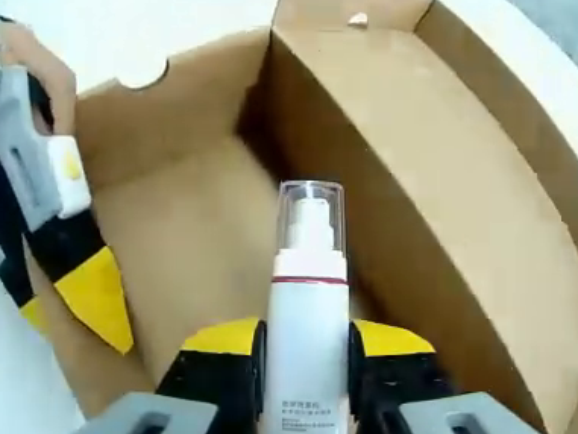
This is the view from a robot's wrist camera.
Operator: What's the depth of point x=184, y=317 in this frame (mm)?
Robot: 180 millimetres
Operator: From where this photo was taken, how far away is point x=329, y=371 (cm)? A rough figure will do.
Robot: 9 centimetres
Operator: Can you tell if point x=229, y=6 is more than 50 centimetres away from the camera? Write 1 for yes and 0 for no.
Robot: 0
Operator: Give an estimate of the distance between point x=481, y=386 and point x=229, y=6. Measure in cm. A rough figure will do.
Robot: 41 centimetres
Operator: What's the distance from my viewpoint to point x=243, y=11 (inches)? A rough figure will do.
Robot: 12 inches
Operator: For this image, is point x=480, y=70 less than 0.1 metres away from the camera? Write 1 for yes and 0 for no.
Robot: 0
